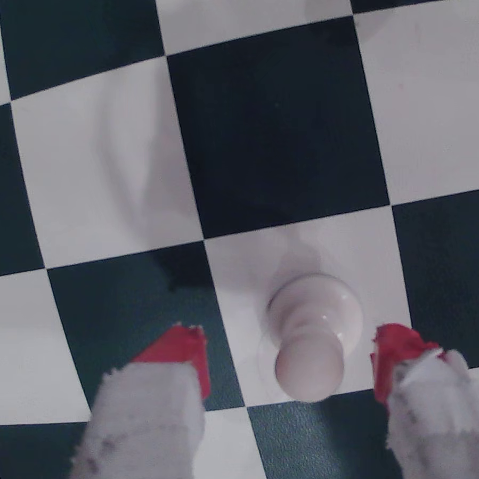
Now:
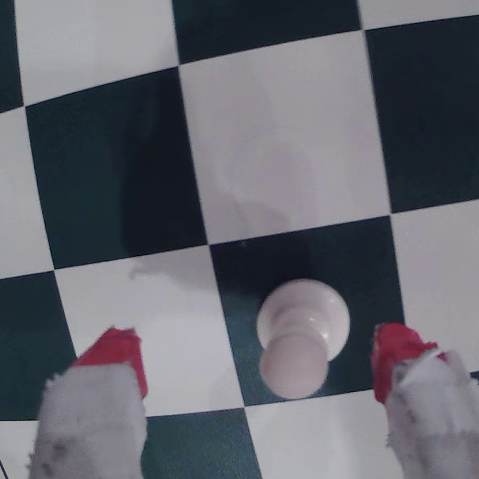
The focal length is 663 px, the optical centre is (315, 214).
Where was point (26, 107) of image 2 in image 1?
[45, 268]
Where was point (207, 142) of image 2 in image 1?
[232, 312]
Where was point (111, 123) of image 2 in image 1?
[134, 290]
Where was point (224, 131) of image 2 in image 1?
[249, 303]
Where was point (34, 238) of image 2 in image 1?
[66, 389]
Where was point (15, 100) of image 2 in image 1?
[32, 260]
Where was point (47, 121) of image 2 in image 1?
[68, 284]
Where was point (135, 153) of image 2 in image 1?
[161, 320]
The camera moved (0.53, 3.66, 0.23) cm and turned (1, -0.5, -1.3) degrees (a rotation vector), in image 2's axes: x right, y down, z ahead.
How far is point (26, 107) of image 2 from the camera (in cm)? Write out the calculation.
Match in image 1: (45, 268)
Lens distortion: too large to triangulate
Depth ≈ 13.2 cm
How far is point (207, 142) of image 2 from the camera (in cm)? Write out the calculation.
Match in image 1: (232, 312)
Lens distortion: small
Without the rotation = (232, 312) rotated by (-1, 0.5, 1.3) degrees = (235, 322)
Disparity in y = 322 − 142 = 180 px
Pixels from centre = 322 − 214 = 108 px
Depth = (focal length × move down − pixels from centre × move ahead) / disparity = (663 × 3.66 − 108 × 0.23) / 180 = (2426.58 − 24.84) / 180 = 2401.74 / 180 = 13.3 cm
